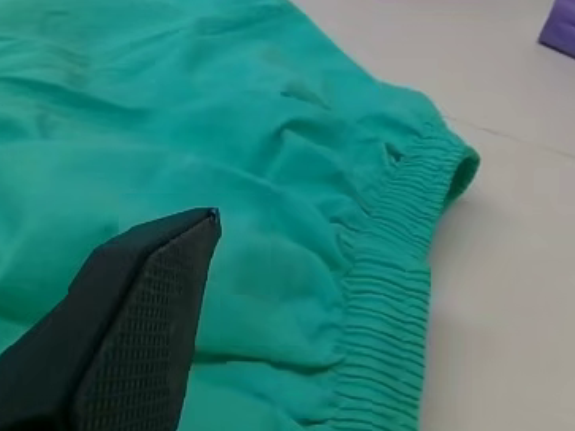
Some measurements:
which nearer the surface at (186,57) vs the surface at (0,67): The surface at (0,67)
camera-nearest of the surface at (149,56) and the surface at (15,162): The surface at (15,162)
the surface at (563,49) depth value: 17.8 inches
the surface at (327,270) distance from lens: 7.5 inches
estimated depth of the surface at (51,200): 7.2 inches
